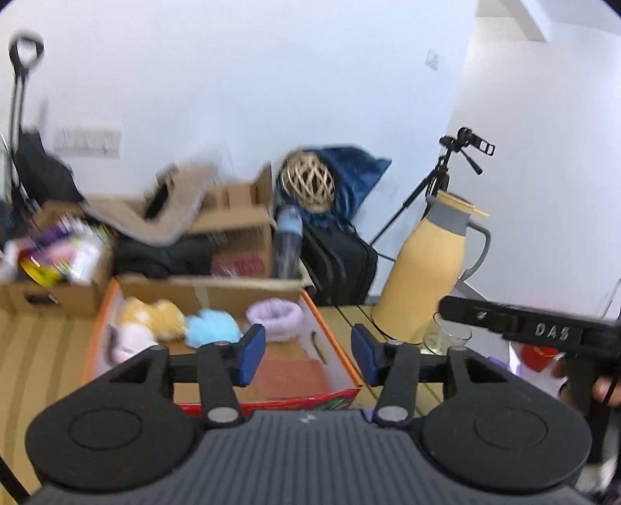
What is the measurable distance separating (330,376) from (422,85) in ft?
4.164

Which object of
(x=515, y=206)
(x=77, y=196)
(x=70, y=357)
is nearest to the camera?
(x=70, y=357)

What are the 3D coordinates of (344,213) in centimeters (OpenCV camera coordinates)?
(11.7, -15.2, 96.6)

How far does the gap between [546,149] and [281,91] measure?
74.74 inches

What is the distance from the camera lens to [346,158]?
3.091ft

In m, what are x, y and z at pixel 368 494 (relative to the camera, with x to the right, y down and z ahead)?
(0.010, 0.040, 0.037)

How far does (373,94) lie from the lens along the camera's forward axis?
1.013 meters

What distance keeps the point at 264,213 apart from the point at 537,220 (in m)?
1.944

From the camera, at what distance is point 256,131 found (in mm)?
918

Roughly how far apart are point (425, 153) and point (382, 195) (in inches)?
12.68

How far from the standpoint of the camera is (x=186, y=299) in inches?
17.26

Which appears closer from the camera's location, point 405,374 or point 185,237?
point 405,374

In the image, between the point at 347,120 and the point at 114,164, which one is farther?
the point at 347,120

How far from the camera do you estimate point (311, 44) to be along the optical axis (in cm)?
82.6

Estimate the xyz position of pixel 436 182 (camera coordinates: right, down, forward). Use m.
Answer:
(0.484, -0.291, 1.004)

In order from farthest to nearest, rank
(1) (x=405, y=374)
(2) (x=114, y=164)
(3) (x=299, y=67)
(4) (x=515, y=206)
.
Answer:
1. (4) (x=515, y=206)
2. (3) (x=299, y=67)
3. (2) (x=114, y=164)
4. (1) (x=405, y=374)

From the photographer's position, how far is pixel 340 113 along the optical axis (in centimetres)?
100.2

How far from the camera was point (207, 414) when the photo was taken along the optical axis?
0.059 meters

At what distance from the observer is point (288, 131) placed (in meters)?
0.963

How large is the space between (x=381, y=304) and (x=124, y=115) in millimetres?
928

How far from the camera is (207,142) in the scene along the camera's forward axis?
34.10 inches

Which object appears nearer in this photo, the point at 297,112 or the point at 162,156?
the point at 162,156

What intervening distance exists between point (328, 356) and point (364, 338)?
1.009 ft
